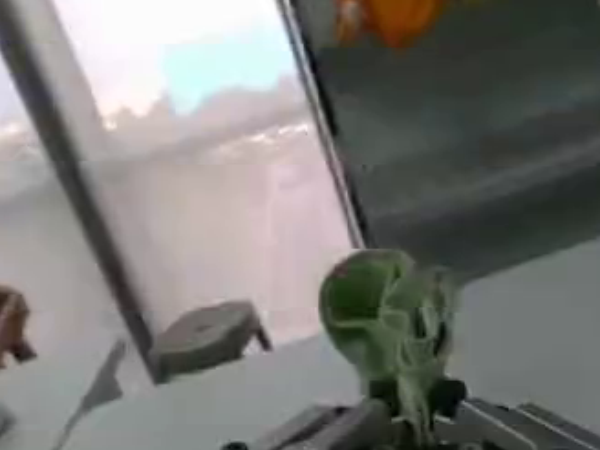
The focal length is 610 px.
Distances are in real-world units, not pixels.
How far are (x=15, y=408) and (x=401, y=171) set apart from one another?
3.054ft

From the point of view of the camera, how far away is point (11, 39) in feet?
5.302

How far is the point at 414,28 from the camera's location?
103.2 centimetres

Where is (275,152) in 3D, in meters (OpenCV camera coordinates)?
(-0.061, -0.195, 1.667)

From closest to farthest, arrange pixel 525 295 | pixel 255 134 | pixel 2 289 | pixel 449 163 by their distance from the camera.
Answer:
1. pixel 525 295
2. pixel 449 163
3. pixel 2 289
4. pixel 255 134

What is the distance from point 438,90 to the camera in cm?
144.2

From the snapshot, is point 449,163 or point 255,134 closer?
point 449,163

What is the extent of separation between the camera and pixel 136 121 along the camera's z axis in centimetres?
167.5

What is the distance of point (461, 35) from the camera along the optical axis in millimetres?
1405

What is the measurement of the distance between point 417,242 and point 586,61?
24.16 inches

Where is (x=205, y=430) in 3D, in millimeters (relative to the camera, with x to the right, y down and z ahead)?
(-80, 178, 530)

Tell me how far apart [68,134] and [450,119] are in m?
1.007

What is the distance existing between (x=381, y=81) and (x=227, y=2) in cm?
44.8

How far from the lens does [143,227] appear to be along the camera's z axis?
69.39 inches

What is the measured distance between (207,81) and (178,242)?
0.459m

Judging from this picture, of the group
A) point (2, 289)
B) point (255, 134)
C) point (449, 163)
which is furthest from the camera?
point (255, 134)

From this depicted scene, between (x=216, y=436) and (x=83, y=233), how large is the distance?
135.4 centimetres

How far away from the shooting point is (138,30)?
160.3 cm

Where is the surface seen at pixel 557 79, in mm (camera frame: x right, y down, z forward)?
(637, -362, 1437)

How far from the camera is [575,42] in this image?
1.414m

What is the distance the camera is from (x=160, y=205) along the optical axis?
5.707ft

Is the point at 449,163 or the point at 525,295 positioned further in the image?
the point at 449,163

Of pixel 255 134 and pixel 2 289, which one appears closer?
pixel 2 289
